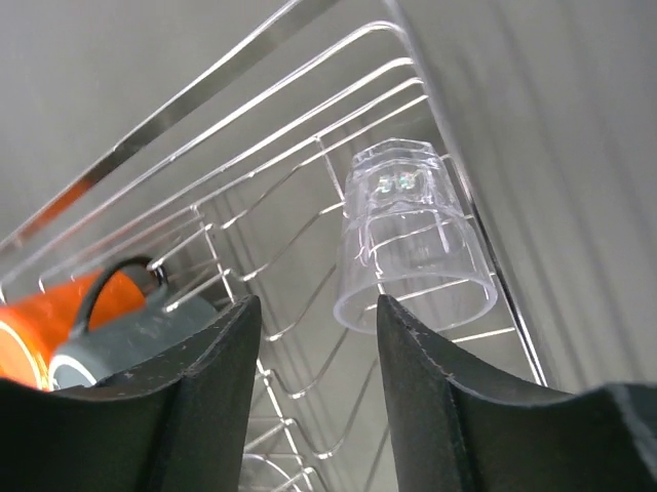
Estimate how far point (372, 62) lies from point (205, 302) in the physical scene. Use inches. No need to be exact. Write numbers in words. Eight inches
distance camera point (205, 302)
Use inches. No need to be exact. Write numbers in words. Eleven inches
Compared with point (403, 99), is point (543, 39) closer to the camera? Yep
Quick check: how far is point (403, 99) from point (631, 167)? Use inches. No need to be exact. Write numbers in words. Four inches
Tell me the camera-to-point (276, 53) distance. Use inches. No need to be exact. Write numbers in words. Ten inches
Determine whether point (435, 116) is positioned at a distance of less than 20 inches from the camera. Yep
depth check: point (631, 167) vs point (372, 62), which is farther Point (372, 62)
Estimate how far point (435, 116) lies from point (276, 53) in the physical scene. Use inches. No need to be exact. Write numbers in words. Four inches
